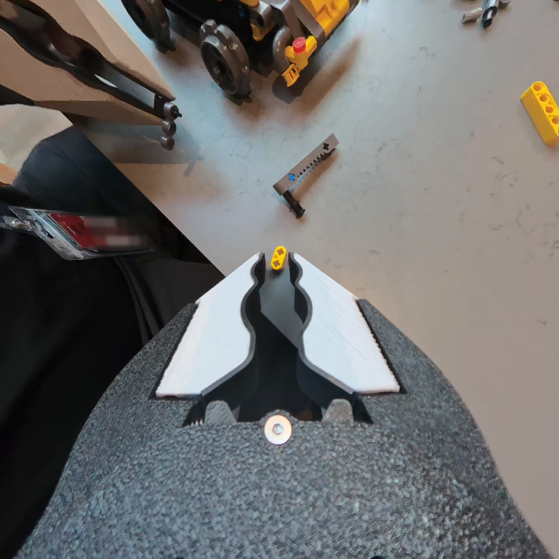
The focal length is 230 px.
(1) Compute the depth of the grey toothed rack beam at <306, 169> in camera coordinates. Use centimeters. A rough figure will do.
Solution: The depth is 15 cm.
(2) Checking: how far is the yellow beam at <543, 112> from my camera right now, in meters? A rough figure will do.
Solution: Looks like 0.14 m.
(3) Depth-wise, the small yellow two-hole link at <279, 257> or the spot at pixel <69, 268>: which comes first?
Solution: Pretty sure it's the small yellow two-hole link at <279, 257>.
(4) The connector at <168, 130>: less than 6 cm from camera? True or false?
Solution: false
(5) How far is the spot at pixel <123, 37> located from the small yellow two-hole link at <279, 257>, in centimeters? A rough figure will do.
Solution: Best guess: 13 cm.
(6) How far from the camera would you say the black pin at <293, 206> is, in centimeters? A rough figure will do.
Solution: It's about 15 cm away.
